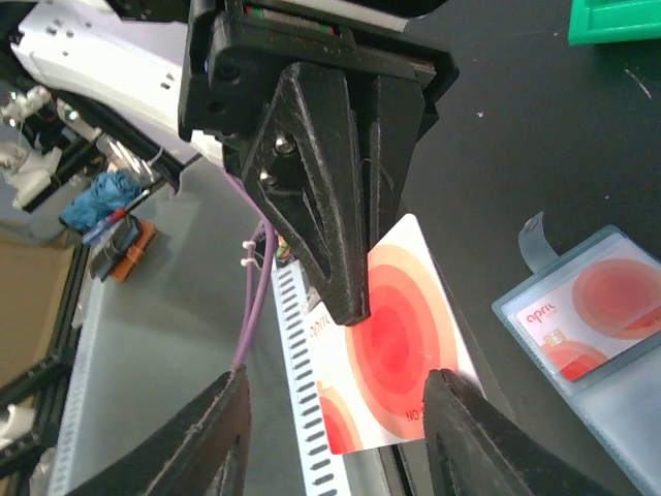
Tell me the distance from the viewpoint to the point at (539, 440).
That's 0.253 meters.

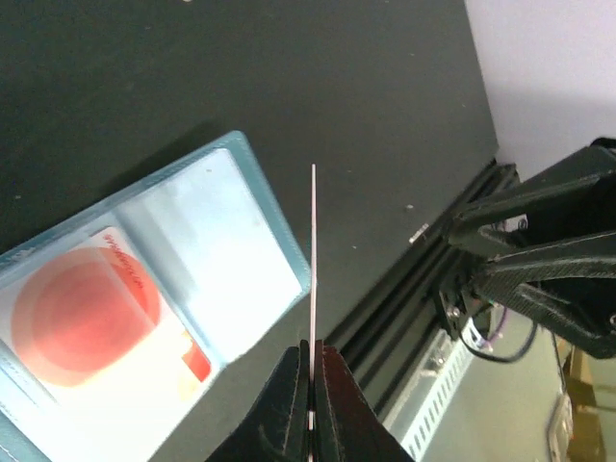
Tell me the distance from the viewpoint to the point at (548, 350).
That's 0.713 meters.

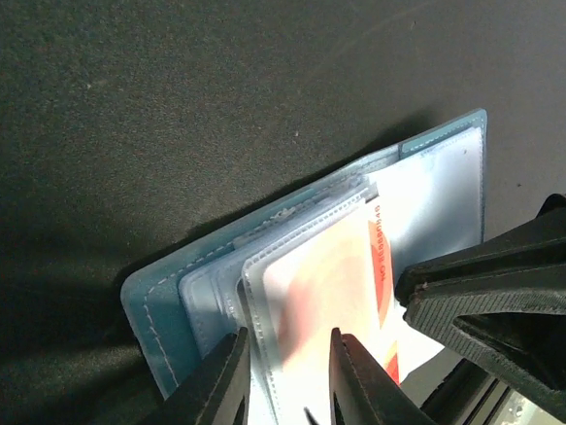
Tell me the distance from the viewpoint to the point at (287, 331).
That's 0.100 meters.

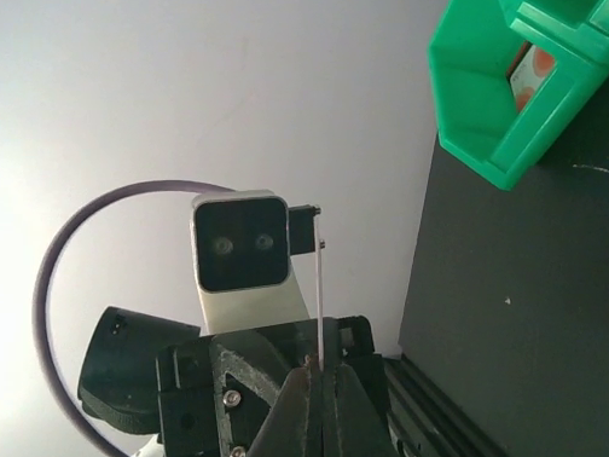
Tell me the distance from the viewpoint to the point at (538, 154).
That's 0.354 meters.

